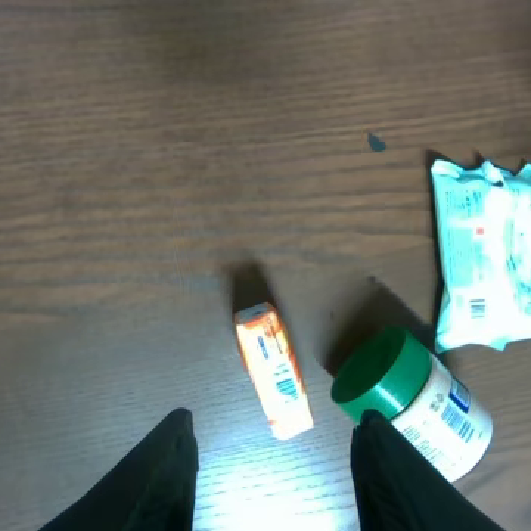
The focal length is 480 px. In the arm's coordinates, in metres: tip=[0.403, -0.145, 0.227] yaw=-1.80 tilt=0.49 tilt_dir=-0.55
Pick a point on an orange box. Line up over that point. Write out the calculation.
Orange box: pixel (275, 375)
Going straight down, the gripper lands at: (210, 316)
Error right in the image ≈ 0.035 m
Error up in the image ≈ -0.029 m
Image right, in the arm's axes = (cos(yaw), sin(yaw)) = (cos(-1.80), sin(-1.80)) = (-0.227, -0.974)
Image up, in the arm's axes = (-sin(yaw), cos(yaw)) = (0.974, -0.227)
Move = error right × image right + error up × image up = 0.035 × (-0.227, -0.974) + (-0.029) × (0.974, -0.227) = (-0.036, -0.028) m
Target = tip + move = (0.403, -0.145) + (-0.036, -0.028) = (0.367, -0.173) m
Distance to move = √((-0.036)² + (-0.028)²) = 0.046 m
Lined up to begin with (within 0.02 m)? 0.046 ≥ 0.02, so no
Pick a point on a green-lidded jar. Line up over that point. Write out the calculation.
Green-lidded jar: pixel (407, 398)
Going straight down, the gripper lands at: (210, 316)
Error right in the image ≈ 0.111 m
Error up in the image ≈ -0.042 m
Image right, in the arm's axes = (cos(yaw), sin(yaw)) = (cos(-1.80), sin(-1.80)) = (-0.227, -0.974)
Image up, in the arm's axes = (-sin(yaw), cos(yaw)) = (0.974, -0.227)
Move = error right × image right + error up × image up = 0.111 × (-0.227, -0.974) + (-0.042) × (0.974, -0.227) = (-0.066, -0.099) m
Target = tip + move = (0.403, -0.145) + (-0.066, -0.099) = (0.337, -0.244) m
Distance to move = √((-0.066)² + (-0.099)²) = 0.119 m
Lined up to begin with (within 0.02 m)? 0.119 ≥ 0.02, so no
